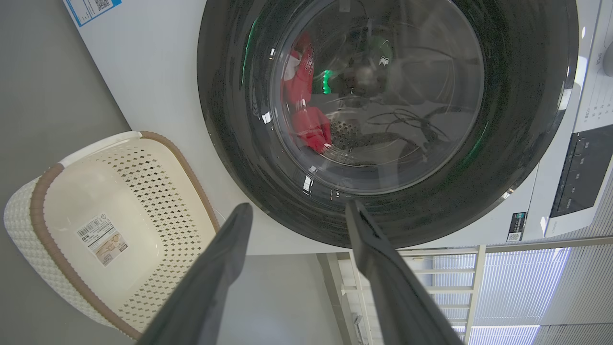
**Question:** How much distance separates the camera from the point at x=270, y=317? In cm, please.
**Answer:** Seen from the camera, the point at x=270, y=317 lies at a depth of 87.4 centimetres.

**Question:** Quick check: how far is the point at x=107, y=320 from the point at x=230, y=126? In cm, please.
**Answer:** The actual distance between the point at x=107, y=320 and the point at x=230, y=126 is close to 28.6 centimetres.

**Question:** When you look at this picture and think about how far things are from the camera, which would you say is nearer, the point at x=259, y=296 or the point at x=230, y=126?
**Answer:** Between the point at x=230, y=126 and the point at x=259, y=296, the nearer to the camera turns out to be the point at x=230, y=126.

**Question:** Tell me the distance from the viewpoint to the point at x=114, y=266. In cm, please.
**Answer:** Looking through the camera, the point at x=114, y=266 is about 39.0 centimetres away.

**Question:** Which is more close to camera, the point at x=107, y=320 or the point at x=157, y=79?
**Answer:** Between the point at x=107, y=320 and the point at x=157, y=79, the one that comes first in depth is the point at x=107, y=320.

